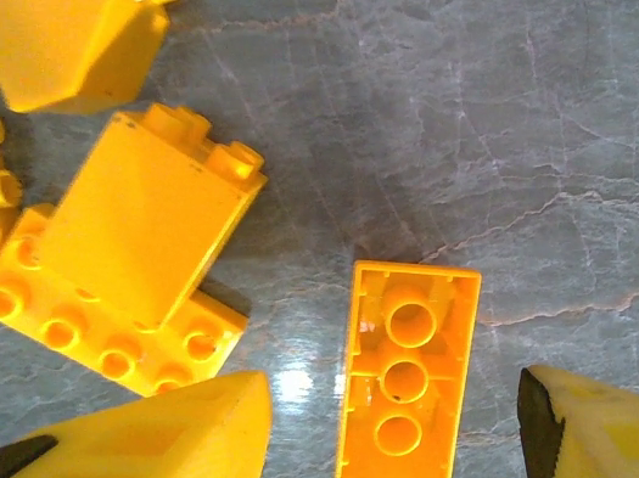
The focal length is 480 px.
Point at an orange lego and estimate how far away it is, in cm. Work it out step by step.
Pixel: (412, 310)
Opposite edges: (345, 373), (464, 385)
Size in pixels = sqrt((464 - 345)^2 + (385 - 373)^2) = 120 px
True size ≈ 3.1 cm
Distance from the camera = focal length * true size / size in pixels = 480 * 3.1 / 120 = 12.4 cm
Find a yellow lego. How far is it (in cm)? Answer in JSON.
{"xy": [85, 22], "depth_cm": 9.5}
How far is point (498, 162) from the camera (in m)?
0.139
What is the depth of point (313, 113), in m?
0.132
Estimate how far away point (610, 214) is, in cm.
14.5
